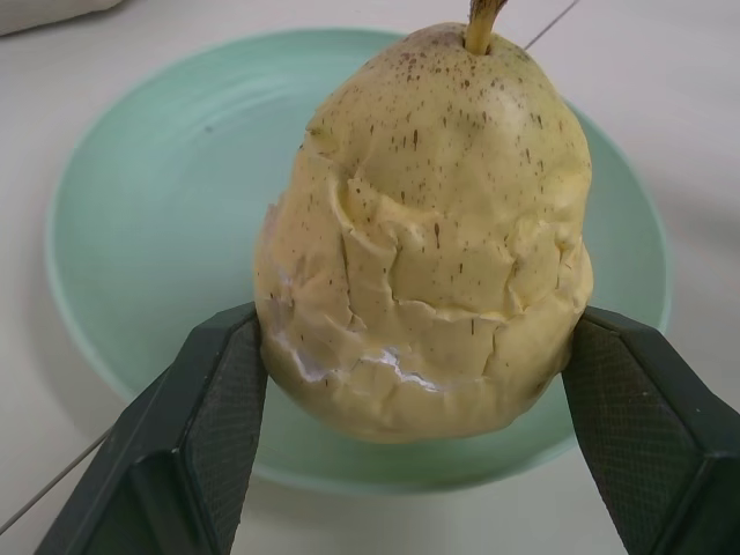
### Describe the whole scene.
A yellowish, wrinkled pear-like item with dark specks and a brown stem is held between two dark gripper fingers. Behind it is a pale green plate on a whitish surface. A thin dark line runs diagonally across the surface, and part of a pale object shows at the top left corner.

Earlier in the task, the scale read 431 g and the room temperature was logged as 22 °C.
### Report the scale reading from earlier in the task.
The scale read 431 g.

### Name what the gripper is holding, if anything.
A wrinkled yellowish pear

### Tell me the distance from the viewpoint to the spot at (199, 367). (Unit: inches)
2.8

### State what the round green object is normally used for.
Serving or holding food

